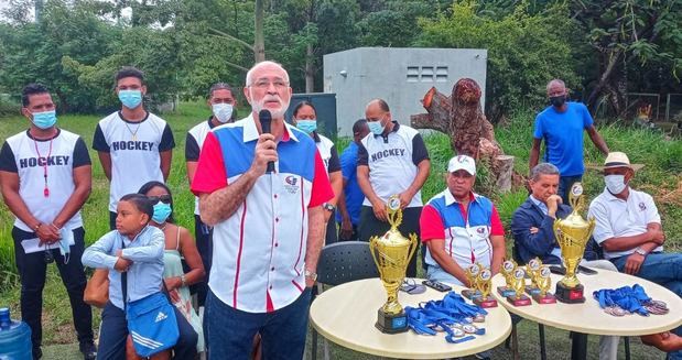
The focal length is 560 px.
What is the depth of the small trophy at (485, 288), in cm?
279.7
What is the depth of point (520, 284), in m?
2.88
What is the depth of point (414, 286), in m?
3.03
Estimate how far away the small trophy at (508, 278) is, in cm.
294.9
